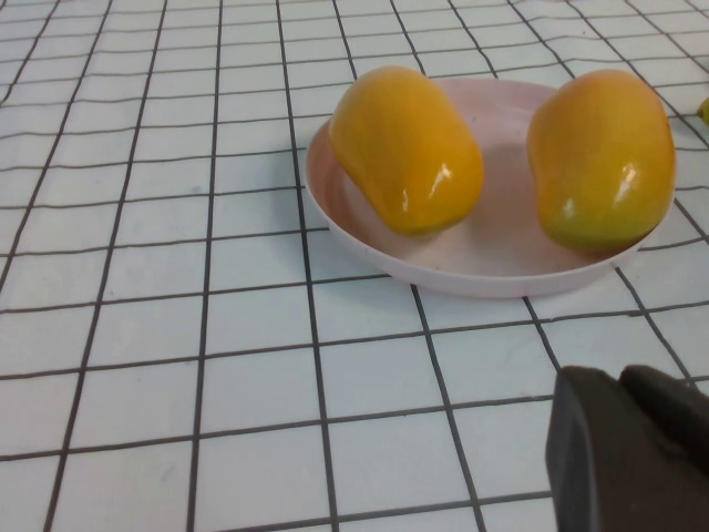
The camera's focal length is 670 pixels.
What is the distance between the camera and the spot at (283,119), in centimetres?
43.0 centimetres
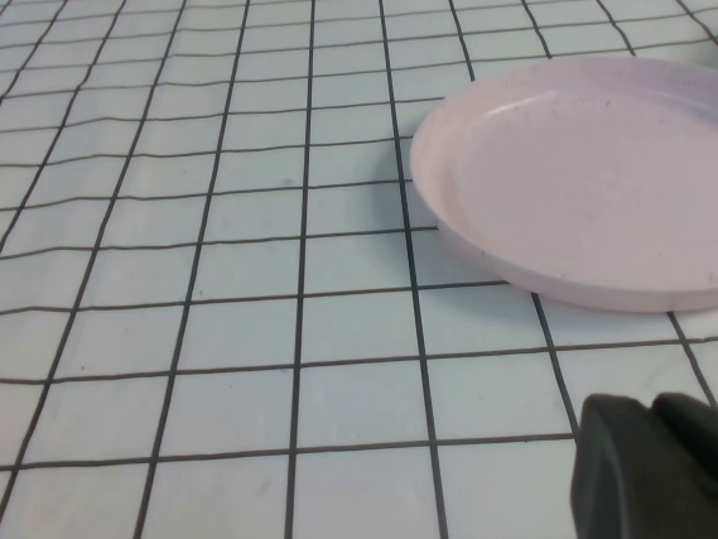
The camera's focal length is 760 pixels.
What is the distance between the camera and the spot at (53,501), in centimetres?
25.6 centimetres
